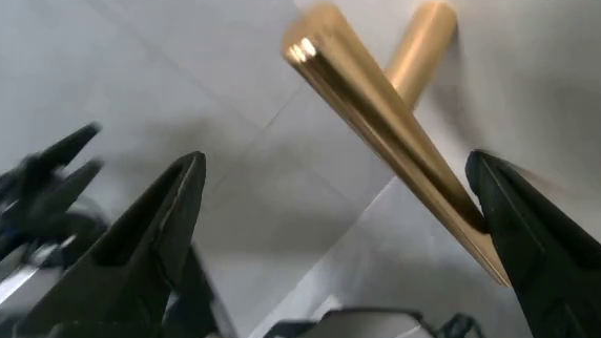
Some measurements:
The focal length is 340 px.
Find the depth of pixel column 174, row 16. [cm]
48.6 centimetres

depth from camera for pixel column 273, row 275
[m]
0.866 metres

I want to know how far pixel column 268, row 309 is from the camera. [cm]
93.3 centimetres

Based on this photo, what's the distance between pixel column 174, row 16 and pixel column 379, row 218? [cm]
61.7 centimetres

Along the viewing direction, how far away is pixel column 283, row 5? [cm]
53.3 centimetres

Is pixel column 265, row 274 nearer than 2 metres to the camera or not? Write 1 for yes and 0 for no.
1

